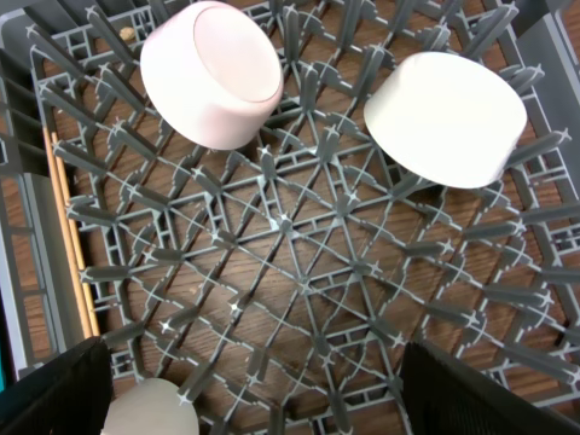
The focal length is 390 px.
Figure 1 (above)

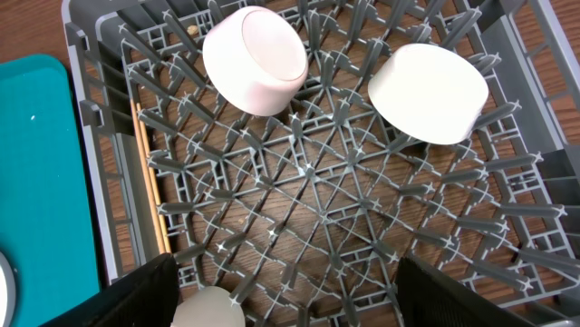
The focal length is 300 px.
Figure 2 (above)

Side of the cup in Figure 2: right.
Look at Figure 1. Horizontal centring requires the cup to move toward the right.
